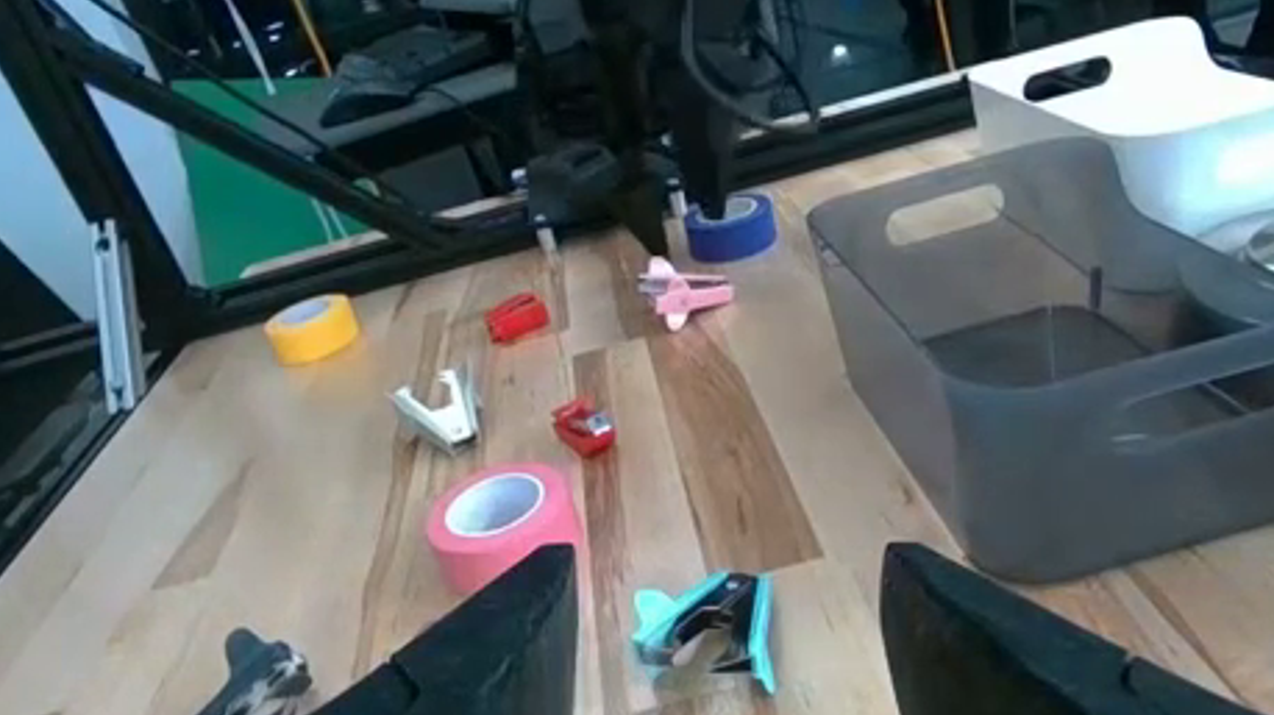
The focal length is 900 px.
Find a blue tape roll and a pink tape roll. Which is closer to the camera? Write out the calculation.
Blue tape roll: pixel (730, 240), depth ≈ 60.4 cm
Pink tape roll: pixel (507, 516), depth ≈ 38.4 cm
Depths: 38.4 < 60.4
Closer: pink tape roll
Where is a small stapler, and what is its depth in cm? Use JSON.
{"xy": [724, 605], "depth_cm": 30.5}
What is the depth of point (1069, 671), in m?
0.072
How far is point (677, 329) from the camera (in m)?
0.534
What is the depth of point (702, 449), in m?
0.416
